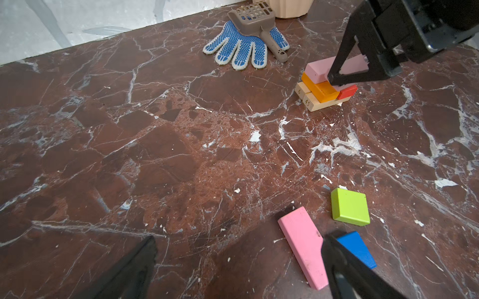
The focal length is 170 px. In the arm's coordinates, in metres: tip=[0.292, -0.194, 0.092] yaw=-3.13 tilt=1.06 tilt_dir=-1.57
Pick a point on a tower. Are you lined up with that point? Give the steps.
Tower: pixel (322, 89)
Where the gripper would land if lowered vertically: (235, 256)
Error right in the picture: about 0.128 m
Error up in the picture: about 0.195 m
Picture right, in the arm's axes = (cos(yaw), sin(yaw)) = (cos(-3.13), sin(-3.13)) = (-1.000, -0.012)
Picture up, in the arm's axes = (-sin(yaw), cos(yaw)) = (0.012, -1.000)
Move = error right * picture right + error up * picture up = 0.128 * (-1.000, -0.012) + 0.195 * (0.012, -1.000) = (-0.126, -0.197) m
New position = tip + move = (0.292, -0.194) + (-0.126, -0.197) = (0.166, -0.391) m
Length of the move = sqrt((-0.126)^2 + (-0.197)^2) = 0.234 m
Lined up (within 0.02 m)? 0.234 >= 0.02, so no
